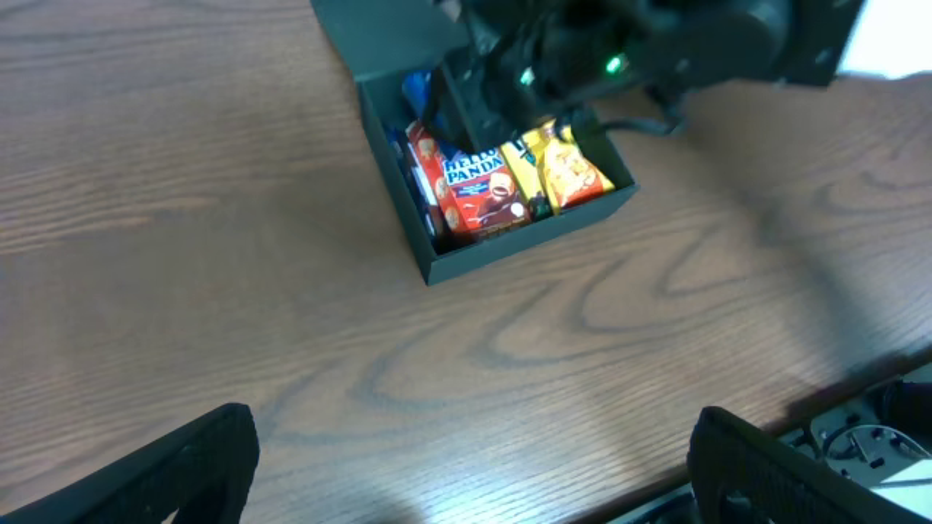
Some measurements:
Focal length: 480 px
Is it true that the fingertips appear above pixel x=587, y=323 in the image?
No.
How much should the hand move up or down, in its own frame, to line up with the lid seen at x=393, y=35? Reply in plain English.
The gripper's vertical error to the lid seen at x=393, y=35, expressed in its own frame, is 69 mm up.
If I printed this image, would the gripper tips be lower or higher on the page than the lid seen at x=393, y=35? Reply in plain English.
The gripper tips are lower in the image.
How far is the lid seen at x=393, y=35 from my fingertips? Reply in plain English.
Straight-line range from the fingertips to the lid seen at x=393, y=35: 441 mm.
